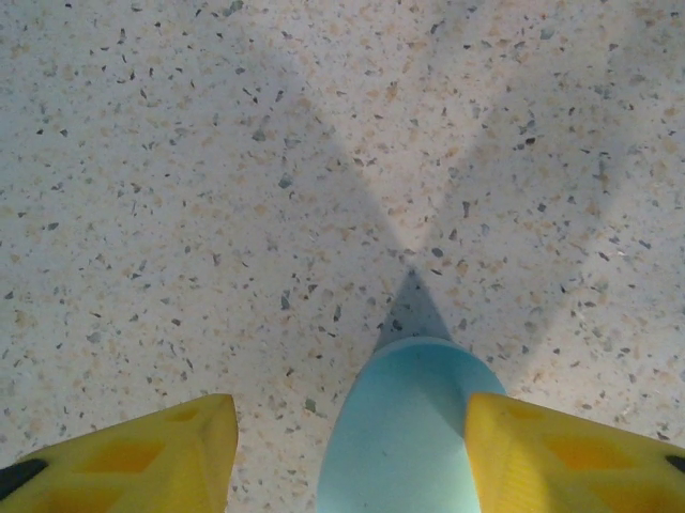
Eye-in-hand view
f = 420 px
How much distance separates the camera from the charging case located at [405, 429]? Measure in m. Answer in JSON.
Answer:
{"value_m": 0.10}
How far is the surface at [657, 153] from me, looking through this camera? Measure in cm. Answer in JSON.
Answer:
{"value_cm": 12}
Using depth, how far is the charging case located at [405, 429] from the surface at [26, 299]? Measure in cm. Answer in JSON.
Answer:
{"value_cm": 13}
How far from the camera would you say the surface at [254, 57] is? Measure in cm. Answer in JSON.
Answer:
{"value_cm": 13}
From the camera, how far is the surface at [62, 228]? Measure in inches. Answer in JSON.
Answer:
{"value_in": 5}
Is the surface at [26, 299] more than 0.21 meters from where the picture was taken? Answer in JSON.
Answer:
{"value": false}
